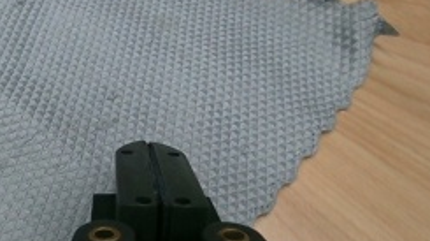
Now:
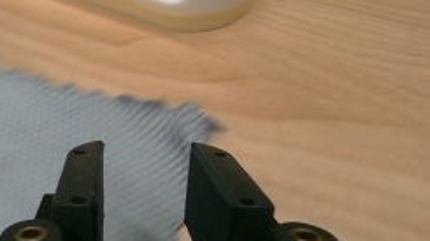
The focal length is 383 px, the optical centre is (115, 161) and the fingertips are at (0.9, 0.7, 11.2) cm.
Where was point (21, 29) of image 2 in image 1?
out of view
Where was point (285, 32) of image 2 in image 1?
out of view
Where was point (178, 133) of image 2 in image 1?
[348, 29]
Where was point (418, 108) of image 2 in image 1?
out of view
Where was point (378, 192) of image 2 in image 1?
out of view
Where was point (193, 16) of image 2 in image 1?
out of view
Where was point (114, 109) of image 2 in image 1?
out of view
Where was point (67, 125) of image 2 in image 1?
[233, 2]
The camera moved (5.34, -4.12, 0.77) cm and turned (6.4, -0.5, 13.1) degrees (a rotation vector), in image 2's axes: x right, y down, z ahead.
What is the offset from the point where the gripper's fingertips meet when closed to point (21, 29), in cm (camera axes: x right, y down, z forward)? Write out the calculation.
Same point in image 1: out of view, so can't triangulate
Depth ≈ 19.5 cm
Right of the camera = (x − centre x) × depth ÷ focal length = (21 − 115) × 19.5 ÷ 383 = -4.8 cm
Down from the camera = (y − centre y) × depth ÷ focal length = (29 − 161) × 19.5 ÷ 383 = -6.7 cm
From the fingertips = (right, down, depth) − fingertips = (-4.8, -6.7, 19.5) − (0.9, 0.7, 11.2) = (-5.7, -7.4, 8.3) cm
Would closing now pinch that exact spot? no
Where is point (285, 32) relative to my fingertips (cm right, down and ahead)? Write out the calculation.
Same point in image 1: out of view, so can't triangulate
Depth ≈ 18.0 cm
Right of the camera = (x − centre x) × depth ÷ focal length = (285 − 115) × 18.0 ÷ 383 = 8.0 cm
Down from the camera = (y − centre y) × depth ÷ focal length = (32 − 161) × 18.0 ÷ 383 = -6.1 cm
From the fingertips = (right, down, depth) − fingertips = (8.0, -6.1, 18.0) − (0.9, 0.7, 11.2) = (7.1, -6.8, 6.8) cm
Would closing now pinch that exact spot? no
